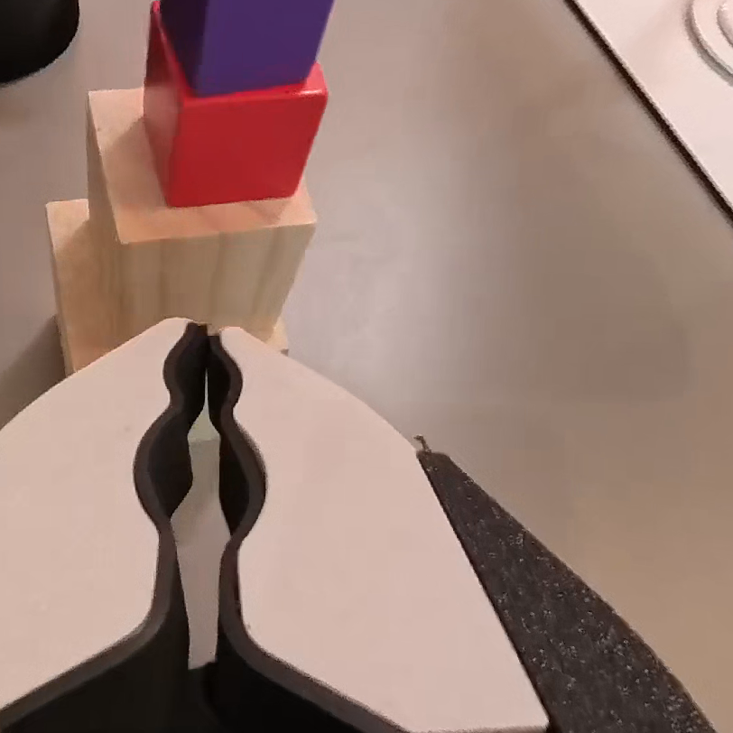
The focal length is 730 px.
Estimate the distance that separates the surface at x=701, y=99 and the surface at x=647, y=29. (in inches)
about 1.7 in
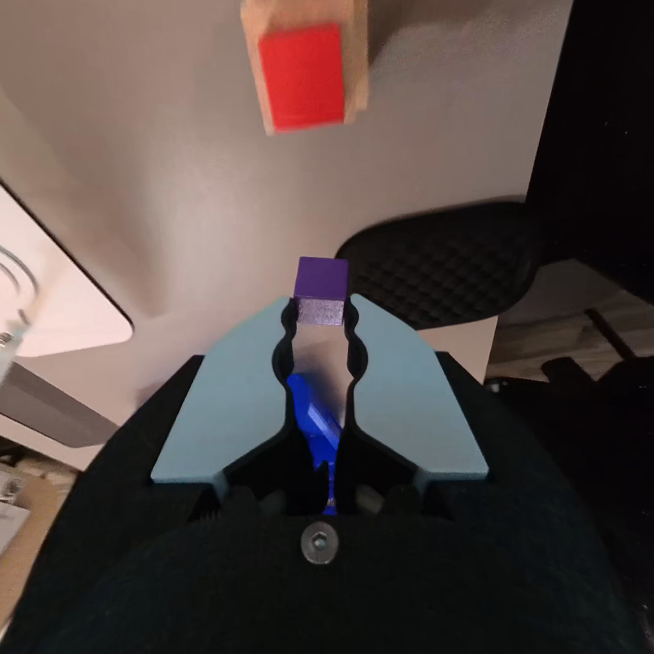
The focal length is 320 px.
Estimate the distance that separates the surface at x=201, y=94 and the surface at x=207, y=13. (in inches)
about 1.5 in
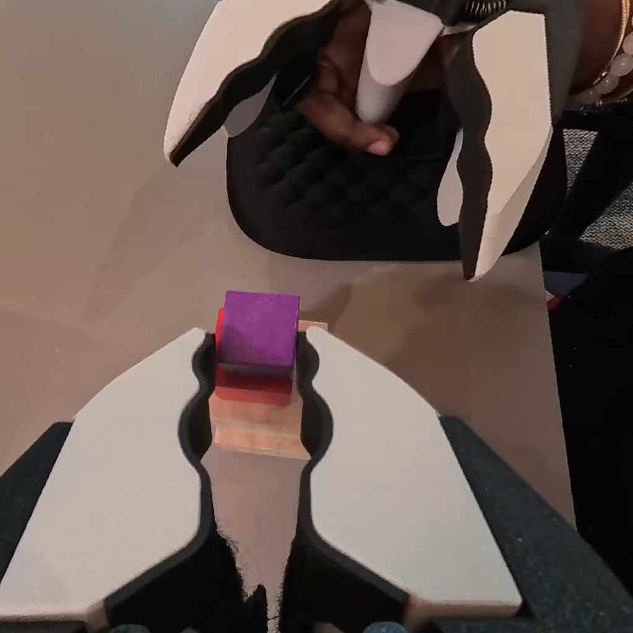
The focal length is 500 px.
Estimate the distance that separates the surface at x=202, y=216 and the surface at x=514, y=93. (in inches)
about 6.7 in
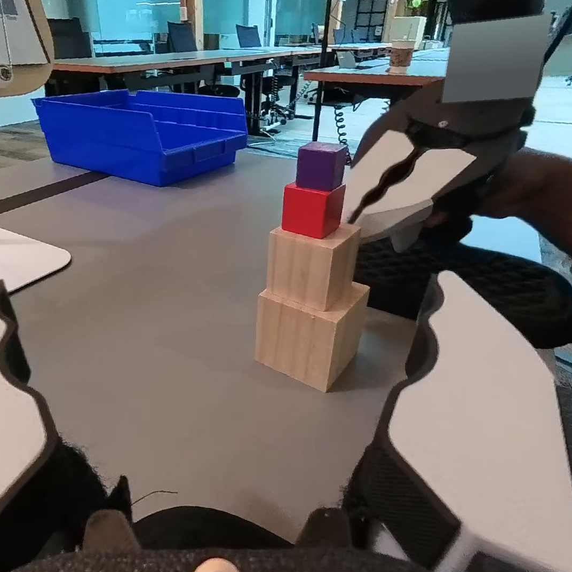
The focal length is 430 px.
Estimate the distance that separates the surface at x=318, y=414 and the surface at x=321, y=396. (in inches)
about 0.6 in
